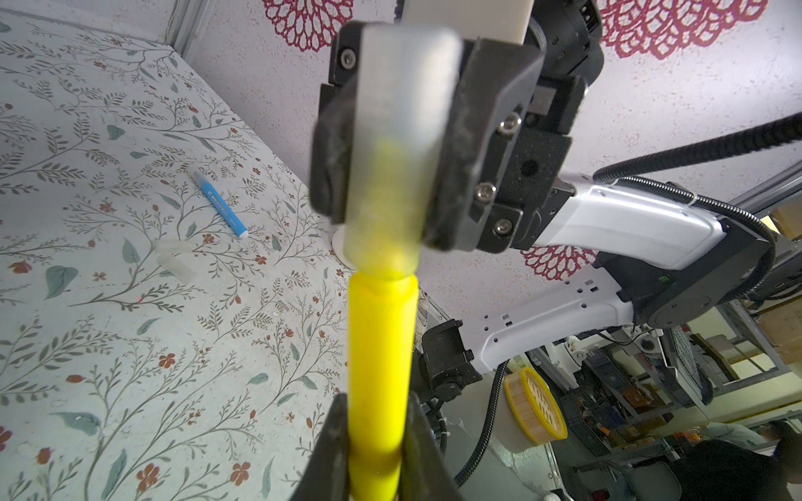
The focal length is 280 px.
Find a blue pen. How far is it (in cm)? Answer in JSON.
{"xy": [207, 188], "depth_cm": 41.4}
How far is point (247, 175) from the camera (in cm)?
50.8
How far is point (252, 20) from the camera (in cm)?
60.1
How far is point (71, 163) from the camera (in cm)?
30.9
